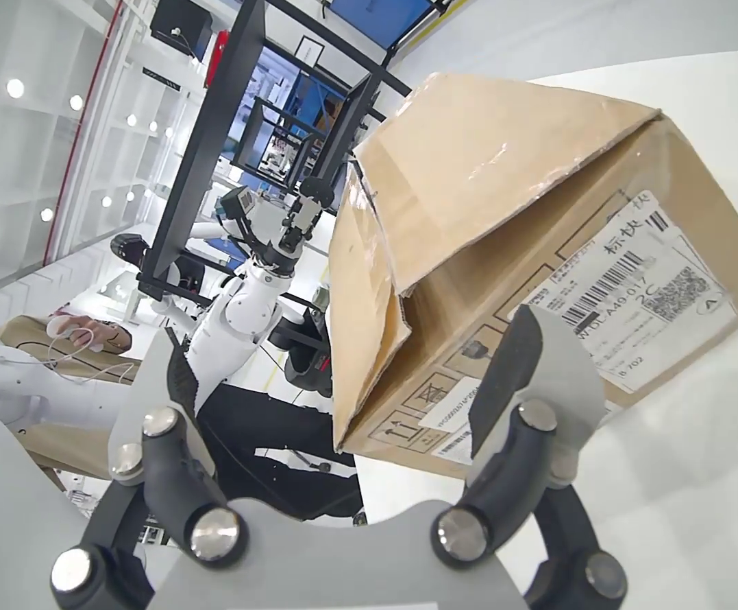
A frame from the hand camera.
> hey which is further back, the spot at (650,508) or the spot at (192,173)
the spot at (192,173)
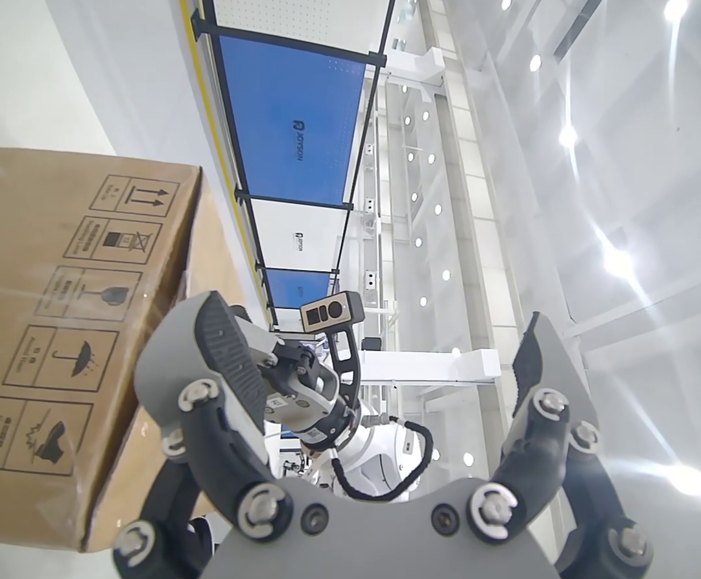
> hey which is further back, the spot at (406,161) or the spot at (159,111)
the spot at (406,161)
